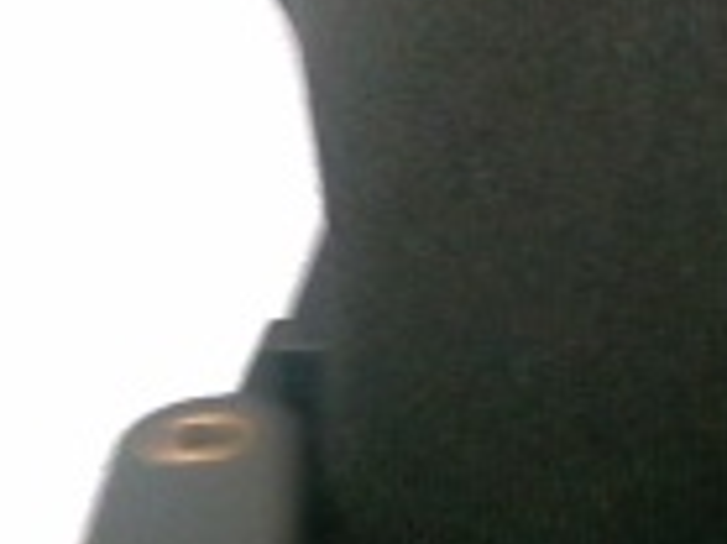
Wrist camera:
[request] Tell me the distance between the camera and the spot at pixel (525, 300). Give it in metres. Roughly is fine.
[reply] 0.07 metres
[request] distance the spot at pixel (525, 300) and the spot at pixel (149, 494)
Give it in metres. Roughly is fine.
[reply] 0.03 metres
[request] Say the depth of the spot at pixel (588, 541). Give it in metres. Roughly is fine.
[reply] 0.07 metres
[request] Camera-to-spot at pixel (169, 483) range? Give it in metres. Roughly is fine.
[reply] 0.08 metres
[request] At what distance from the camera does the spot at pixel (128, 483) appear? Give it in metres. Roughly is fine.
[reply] 0.08 metres
